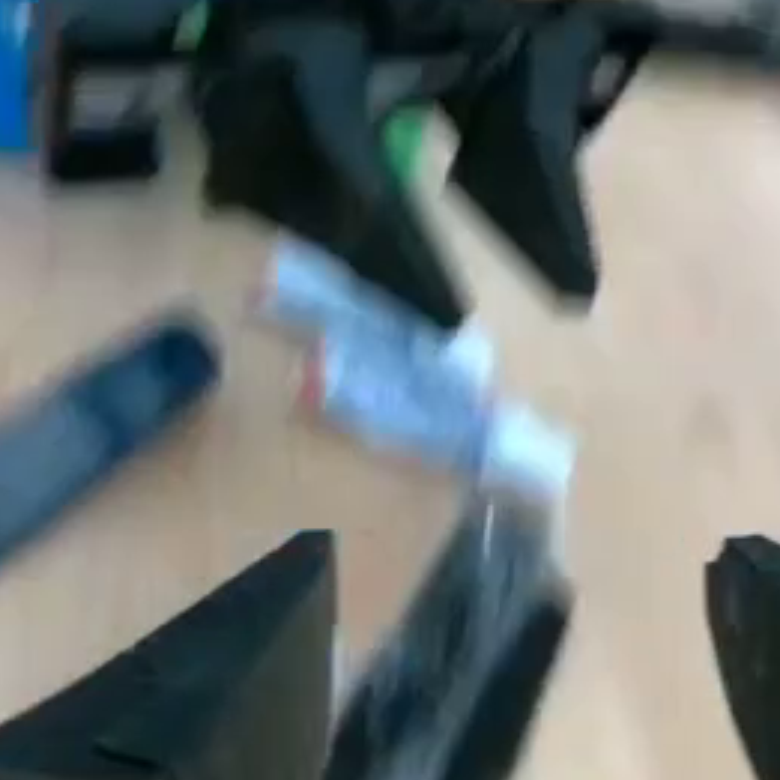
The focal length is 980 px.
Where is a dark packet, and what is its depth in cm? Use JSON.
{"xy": [64, 443], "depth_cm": 28.8}
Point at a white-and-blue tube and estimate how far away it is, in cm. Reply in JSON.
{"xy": [407, 384], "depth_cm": 33.8}
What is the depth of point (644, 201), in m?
0.49
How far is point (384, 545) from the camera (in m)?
0.30
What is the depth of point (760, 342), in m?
0.42
